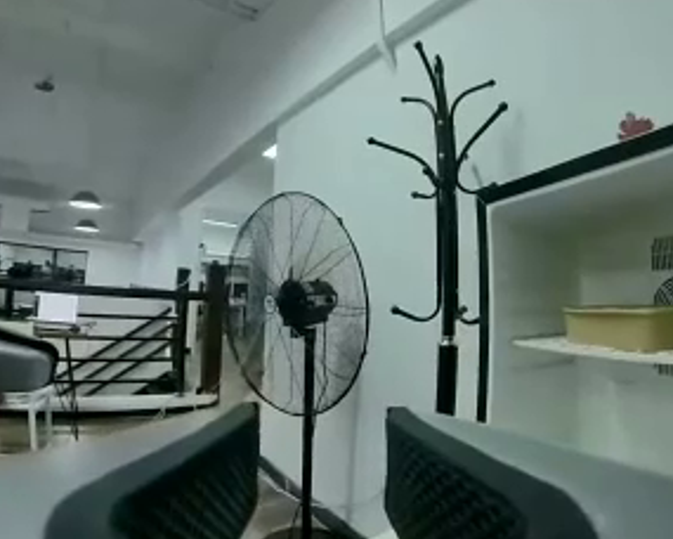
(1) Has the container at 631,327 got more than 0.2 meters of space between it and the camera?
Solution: Yes
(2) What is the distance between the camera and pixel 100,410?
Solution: Approximately 2.41 meters
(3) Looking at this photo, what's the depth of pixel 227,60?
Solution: Approximately 2.85 meters
